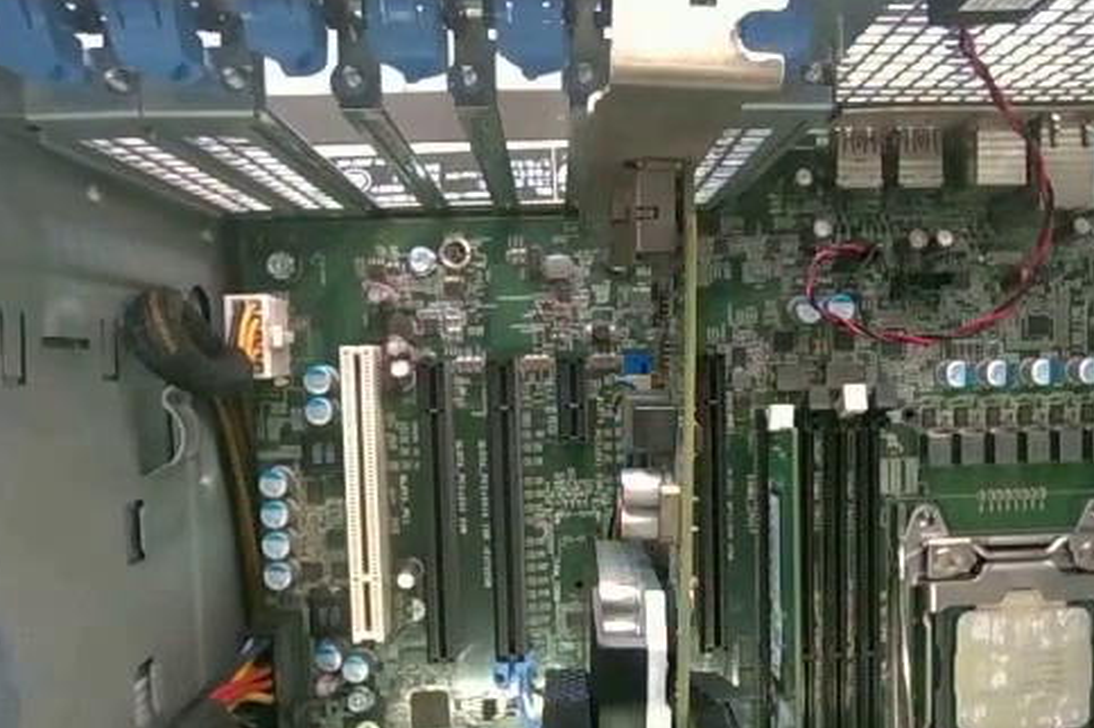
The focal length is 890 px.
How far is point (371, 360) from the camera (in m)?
0.254
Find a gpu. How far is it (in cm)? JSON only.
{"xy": [631, 681], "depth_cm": 12.8}
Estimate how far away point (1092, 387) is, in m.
0.274
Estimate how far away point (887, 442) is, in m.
0.272
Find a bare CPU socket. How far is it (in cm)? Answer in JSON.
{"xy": [1020, 656], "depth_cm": 27.2}
